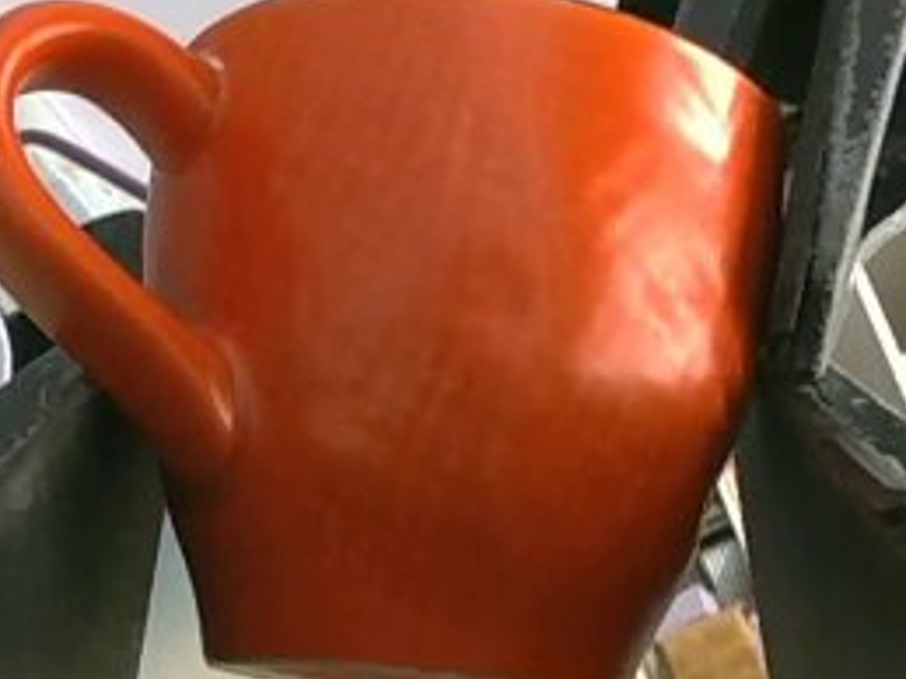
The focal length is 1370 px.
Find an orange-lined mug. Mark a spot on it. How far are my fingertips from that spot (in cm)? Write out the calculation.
Where the fingertips would meet: pixel (463, 341), depth: about 14.9 cm
Orange-lined mug: pixel (432, 351), depth: about 10.6 cm
Forward = object depth - fingertip depth = 10.6 - 14.9 = -4.3 cm
Right of the fingertips: about -0.2 cm
Down from the fingertips: about -0.5 cm
Total distance = sqrt(forward^2 + right^2 + down^2) = sqrt((-4.3)^2 + (-0.2)^2 + (-0.5)^2) = 4.3 cm
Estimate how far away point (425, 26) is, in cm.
11.5
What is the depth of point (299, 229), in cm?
11.1
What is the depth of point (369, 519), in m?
0.11
